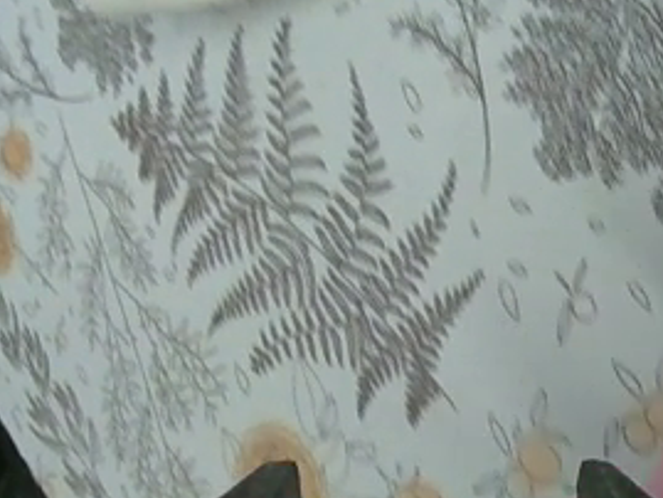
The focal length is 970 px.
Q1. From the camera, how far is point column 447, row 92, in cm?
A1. 24.9 cm

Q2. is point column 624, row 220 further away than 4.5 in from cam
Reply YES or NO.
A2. YES

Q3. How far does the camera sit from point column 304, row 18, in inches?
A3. 11.1 in

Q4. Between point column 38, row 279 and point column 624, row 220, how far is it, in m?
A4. 0.249 m

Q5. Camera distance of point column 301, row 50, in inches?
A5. 11.1 in

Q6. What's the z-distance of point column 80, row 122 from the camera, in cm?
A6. 36.0 cm

